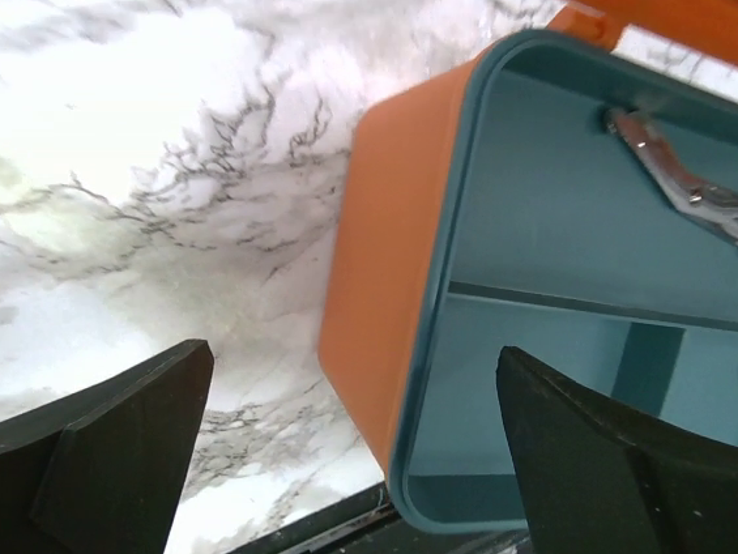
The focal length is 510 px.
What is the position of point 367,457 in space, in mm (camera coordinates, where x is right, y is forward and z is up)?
(-1, 299, -107)

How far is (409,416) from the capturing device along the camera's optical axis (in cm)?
15.2

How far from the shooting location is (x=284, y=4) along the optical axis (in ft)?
0.787

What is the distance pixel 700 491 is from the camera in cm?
5.6

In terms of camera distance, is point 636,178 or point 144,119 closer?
point 636,178

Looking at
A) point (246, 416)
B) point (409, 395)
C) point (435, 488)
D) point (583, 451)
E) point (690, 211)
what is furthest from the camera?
point (246, 416)

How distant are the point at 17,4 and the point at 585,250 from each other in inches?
9.60

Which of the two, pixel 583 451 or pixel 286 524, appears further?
pixel 286 524

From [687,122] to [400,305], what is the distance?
0.420 feet

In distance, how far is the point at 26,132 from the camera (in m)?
0.216

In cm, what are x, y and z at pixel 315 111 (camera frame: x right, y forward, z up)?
(-2.6, 25.3, 8.1)

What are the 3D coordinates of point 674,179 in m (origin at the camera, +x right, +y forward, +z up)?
(0.117, 0.195, 0.037)

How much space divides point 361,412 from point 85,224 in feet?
0.491

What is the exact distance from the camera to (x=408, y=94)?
0.652 feet

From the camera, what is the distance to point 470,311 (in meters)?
0.181

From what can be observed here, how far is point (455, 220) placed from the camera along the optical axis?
0.143 m

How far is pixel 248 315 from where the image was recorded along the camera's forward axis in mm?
261

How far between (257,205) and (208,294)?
0.165ft

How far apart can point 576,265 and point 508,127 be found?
5.8 cm

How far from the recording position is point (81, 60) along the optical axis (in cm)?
21.8

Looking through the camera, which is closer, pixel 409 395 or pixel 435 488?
pixel 409 395

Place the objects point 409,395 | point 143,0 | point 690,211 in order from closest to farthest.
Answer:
point 409,395 → point 690,211 → point 143,0

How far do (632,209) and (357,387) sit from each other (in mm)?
126
